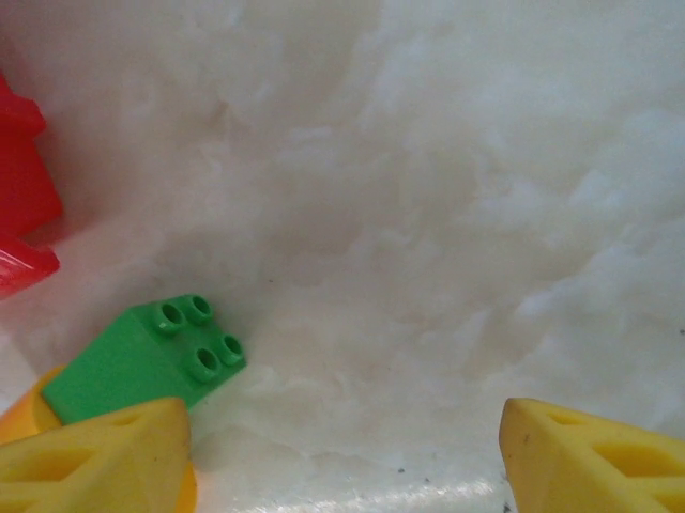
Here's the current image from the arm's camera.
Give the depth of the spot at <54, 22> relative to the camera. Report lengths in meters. about 0.146 meters
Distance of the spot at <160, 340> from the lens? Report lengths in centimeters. about 11.3 centimeters
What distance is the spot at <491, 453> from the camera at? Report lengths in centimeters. about 12.6 centimeters
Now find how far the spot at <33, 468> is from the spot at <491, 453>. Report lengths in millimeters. about 115 millimeters
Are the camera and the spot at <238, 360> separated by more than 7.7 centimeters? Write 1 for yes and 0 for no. 1
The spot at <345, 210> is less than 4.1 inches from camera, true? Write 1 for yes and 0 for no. 0
